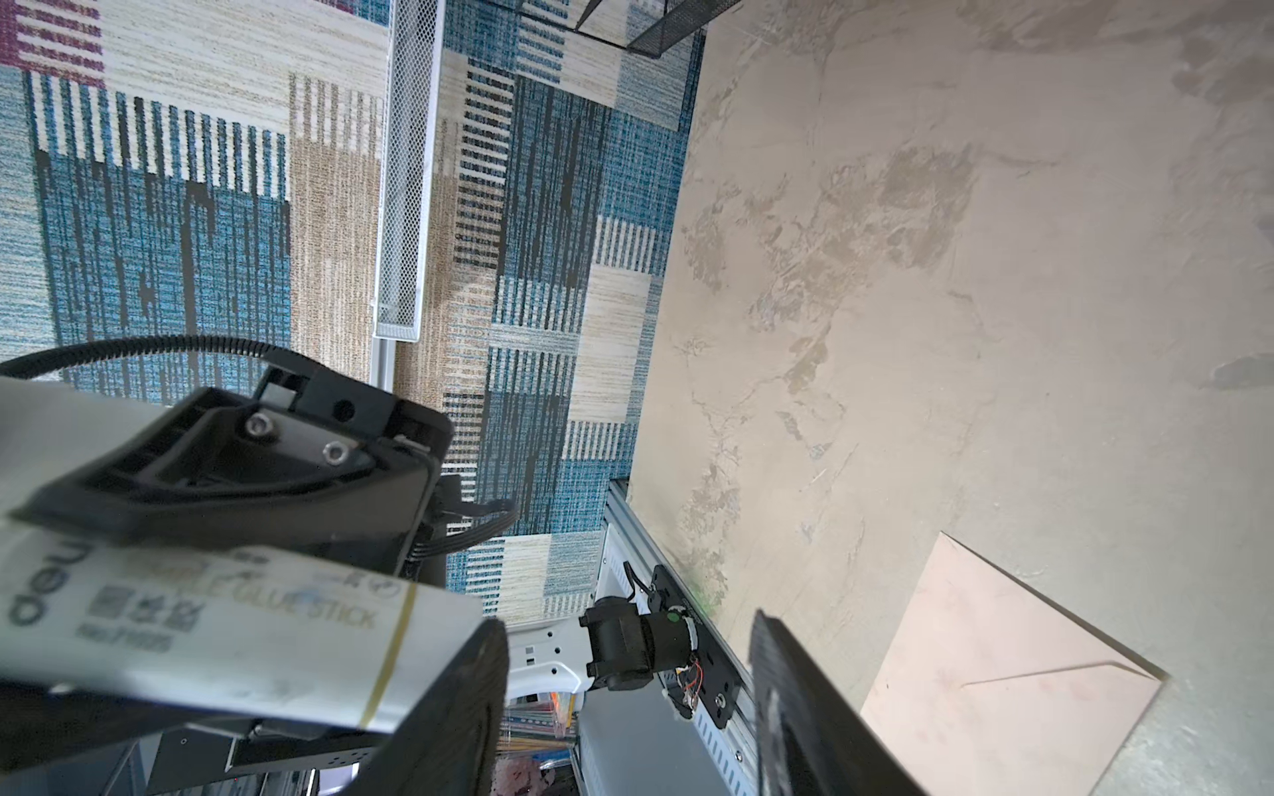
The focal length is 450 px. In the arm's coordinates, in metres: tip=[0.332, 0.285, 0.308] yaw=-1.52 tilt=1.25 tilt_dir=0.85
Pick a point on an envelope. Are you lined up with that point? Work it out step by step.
Envelope: at (1006, 703)
Where the gripper would land, going straight down: (1173, 570)
Offset right in the picture ~ -0.085 m
Offset up in the picture ~ -0.078 m
Picture right, in the arm's axes = (cos(yaw), sin(yaw)) = (cos(-1.52), sin(-1.52)) = (0.051, -0.999)
Picture up, in the arm's axes = (-sin(yaw), cos(yaw)) = (0.999, 0.051)
Move = offset right * picture right + offset up * picture up = -0.085 * (0.051, -0.999) + (-0.078) * (0.999, 0.051) = (-0.082, 0.081) m
Target = tip + move = (0.332, 0.285) + (-0.082, 0.081) = (0.250, 0.366) m
Length of the move = sqrt((-0.082)**2 + 0.081**2) = 0.115 m
Lined up (within 0.02 m)? 0.115 >= 0.02, so no
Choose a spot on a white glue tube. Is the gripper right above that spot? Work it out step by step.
White glue tube: at (254, 631)
Where the gripper would land, going straight down: (1173, 570)
Offset right in the picture ~ -0.015 m
Offset up in the picture ~ 0.007 m, ignoring height (the point only appears below the landing spot because of the viewpoint)
Picture right, in the arm's axes = (cos(yaw), sin(yaw)) = (cos(-1.52), sin(-1.52)) = (0.051, -0.999)
Picture up, in the arm's axes = (-sin(yaw), cos(yaw)) = (0.999, 0.051)
Move = offset right * picture right + offset up * picture up = -0.015 * (0.051, -0.999) + 0.007 * (0.999, 0.051) = (0.006, 0.015) m
Target = tip + move = (0.332, 0.285) + (0.006, 0.015) = (0.338, 0.300) m
Length of the move = sqrt(0.006**2 + 0.015**2) = 0.016 m
Lined up (within 0.02 m)? 0.016 < 0.02, so yes
